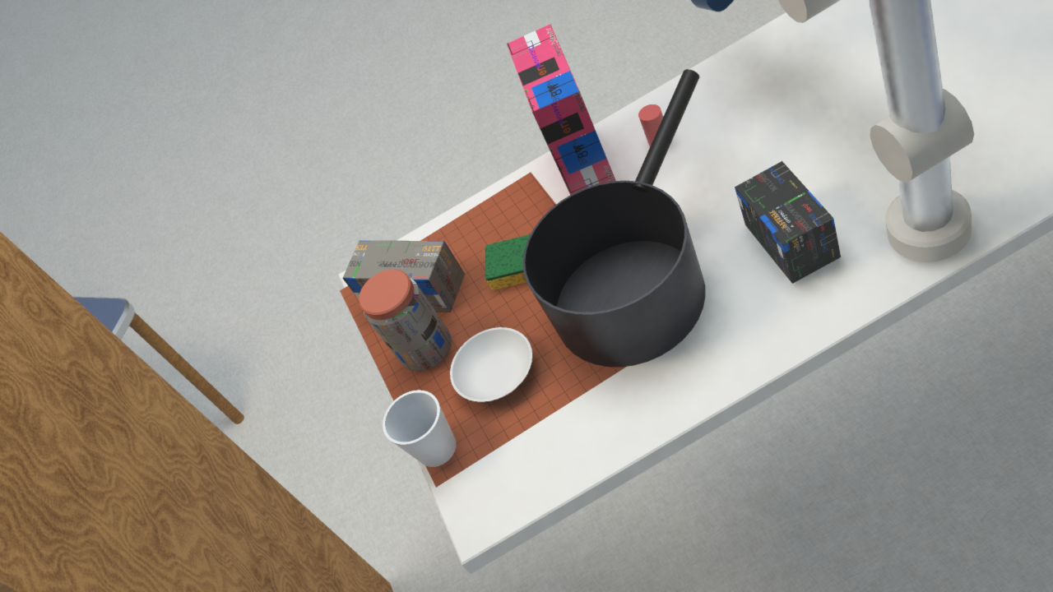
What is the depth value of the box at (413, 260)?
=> About 1.39 m.
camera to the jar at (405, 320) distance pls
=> I'd estimate 1.29 m.
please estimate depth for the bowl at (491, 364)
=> That's 1.34 m.
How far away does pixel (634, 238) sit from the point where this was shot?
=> Its depth is about 1.37 m.
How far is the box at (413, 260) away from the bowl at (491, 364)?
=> That's roughly 0.18 m.
